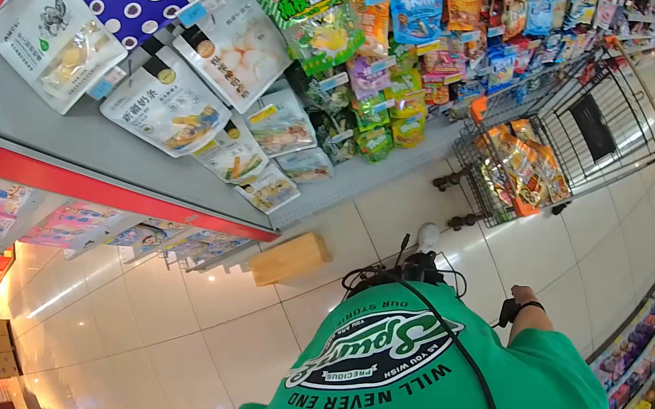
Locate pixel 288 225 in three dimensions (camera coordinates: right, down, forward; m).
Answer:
(-0.199, 0.106, 1.453)

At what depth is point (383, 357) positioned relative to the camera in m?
0.29

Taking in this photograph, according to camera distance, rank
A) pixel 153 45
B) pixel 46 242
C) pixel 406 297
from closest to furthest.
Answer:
pixel 406 297
pixel 153 45
pixel 46 242

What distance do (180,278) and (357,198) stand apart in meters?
1.18

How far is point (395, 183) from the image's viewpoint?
1417 millimetres

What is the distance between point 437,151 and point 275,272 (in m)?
1.00

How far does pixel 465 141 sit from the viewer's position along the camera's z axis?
2.972ft

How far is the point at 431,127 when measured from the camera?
4.289 ft

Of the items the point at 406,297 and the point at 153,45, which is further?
the point at 153,45

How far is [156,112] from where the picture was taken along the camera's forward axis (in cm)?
55.4

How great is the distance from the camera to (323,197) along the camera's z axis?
1409 millimetres

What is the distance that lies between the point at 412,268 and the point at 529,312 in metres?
0.28

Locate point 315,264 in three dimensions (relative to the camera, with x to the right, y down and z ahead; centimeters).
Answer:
(-5.5, 28.3, 133.4)

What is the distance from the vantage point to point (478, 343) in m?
0.26

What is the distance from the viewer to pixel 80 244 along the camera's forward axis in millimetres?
664

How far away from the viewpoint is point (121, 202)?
58.9 centimetres

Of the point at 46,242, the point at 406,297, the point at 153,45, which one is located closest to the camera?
the point at 406,297

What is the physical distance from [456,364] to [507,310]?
36.4cm

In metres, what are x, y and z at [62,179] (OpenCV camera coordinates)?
(-0.538, -0.064, 0.399)

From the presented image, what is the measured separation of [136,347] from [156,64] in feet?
6.60

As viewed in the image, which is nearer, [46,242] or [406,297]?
[406,297]

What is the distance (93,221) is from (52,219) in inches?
5.31
